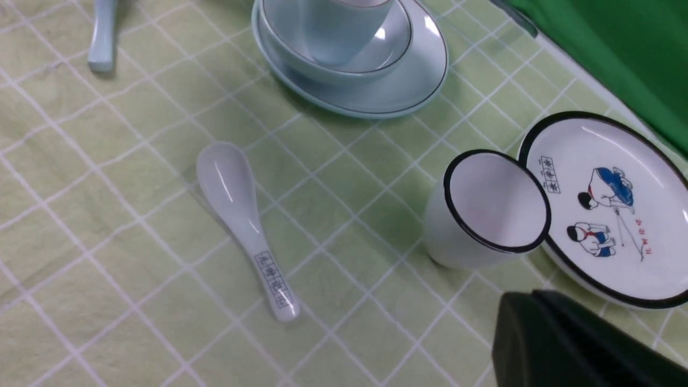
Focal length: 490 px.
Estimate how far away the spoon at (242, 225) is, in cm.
35.2
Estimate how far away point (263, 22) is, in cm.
40.0
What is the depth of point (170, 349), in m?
0.311
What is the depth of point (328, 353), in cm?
33.3
